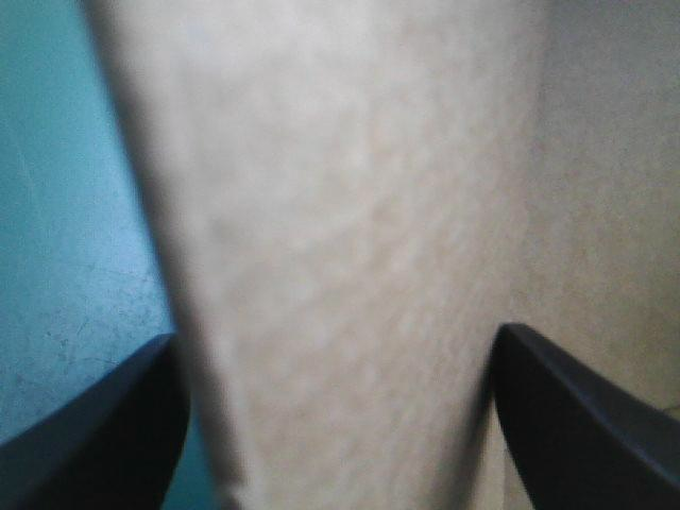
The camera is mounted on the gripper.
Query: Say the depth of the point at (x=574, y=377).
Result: It's 9.1 centimetres away.
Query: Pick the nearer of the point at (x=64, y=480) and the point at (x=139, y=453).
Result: The point at (x=64, y=480) is the nearer one.
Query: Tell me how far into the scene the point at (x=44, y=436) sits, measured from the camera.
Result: Roughly 7.7 centimetres from the viewpoint.
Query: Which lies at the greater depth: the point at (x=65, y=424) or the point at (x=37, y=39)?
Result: That's the point at (x=37, y=39).
